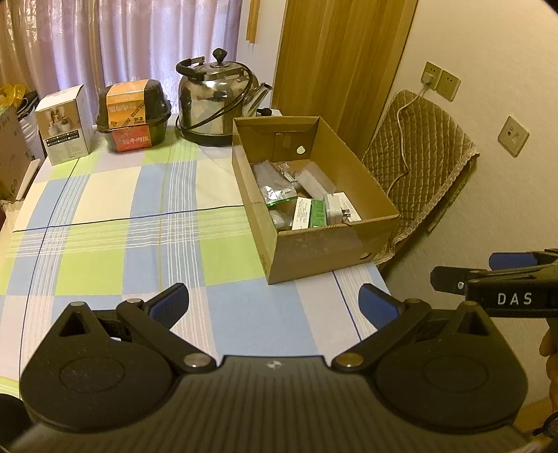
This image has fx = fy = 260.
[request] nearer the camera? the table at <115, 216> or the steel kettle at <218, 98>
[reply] the table
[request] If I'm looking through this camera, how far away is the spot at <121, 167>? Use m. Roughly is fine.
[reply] approx. 0.57 meters
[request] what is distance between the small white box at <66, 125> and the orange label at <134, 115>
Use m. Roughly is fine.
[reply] approx. 0.21 meters
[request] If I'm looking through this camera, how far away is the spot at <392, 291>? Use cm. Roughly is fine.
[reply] approx. 109 centimeters
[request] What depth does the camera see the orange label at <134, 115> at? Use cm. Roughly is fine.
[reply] approx. 53 centimeters
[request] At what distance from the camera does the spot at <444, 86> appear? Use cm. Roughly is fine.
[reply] approx. 65 centimeters
